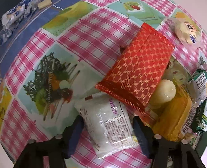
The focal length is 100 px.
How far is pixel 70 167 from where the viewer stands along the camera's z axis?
0.102 metres

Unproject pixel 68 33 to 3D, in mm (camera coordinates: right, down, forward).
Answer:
(-60, -88, 148)

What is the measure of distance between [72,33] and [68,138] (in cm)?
15.6

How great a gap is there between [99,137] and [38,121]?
9.5 centimetres

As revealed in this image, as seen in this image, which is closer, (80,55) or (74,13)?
(80,55)

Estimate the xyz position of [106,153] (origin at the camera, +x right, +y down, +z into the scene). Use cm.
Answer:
(0.3, 8.6, 10.0)

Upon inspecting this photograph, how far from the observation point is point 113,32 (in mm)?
151

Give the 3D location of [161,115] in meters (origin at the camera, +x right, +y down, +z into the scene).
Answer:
(0.085, 0.044, 0.120)

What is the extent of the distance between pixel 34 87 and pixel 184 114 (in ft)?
0.701

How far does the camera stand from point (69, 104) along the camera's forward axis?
0.125 metres

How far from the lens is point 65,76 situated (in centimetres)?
13.2

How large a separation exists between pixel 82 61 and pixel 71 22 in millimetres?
93

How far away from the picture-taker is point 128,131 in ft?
0.328

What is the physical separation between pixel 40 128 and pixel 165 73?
0.712 feet

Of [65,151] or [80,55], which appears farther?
[80,55]

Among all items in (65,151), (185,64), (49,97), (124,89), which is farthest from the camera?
(185,64)

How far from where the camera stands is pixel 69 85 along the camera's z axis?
0.427ft

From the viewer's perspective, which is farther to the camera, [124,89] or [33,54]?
[33,54]

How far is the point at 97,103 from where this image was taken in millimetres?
108

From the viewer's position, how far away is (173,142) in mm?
57

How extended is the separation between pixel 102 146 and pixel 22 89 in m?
0.152

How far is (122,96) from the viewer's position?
98 millimetres

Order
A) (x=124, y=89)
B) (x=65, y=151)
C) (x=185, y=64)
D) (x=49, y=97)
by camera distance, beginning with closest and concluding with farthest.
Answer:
(x=65, y=151) → (x=124, y=89) → (x=49, y=97) → (x=185, y=64)
